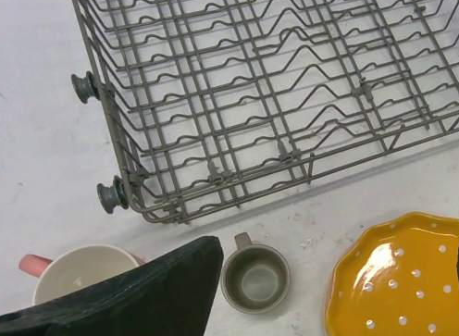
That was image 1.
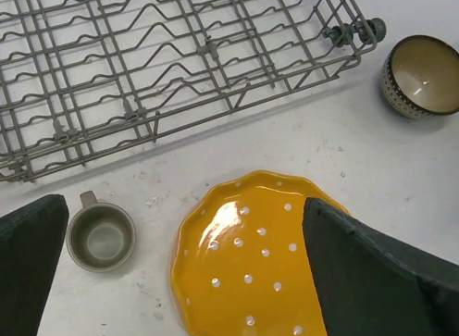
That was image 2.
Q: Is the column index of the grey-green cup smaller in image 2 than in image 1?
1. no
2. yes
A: 2
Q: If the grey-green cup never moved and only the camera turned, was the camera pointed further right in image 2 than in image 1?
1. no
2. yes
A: 2
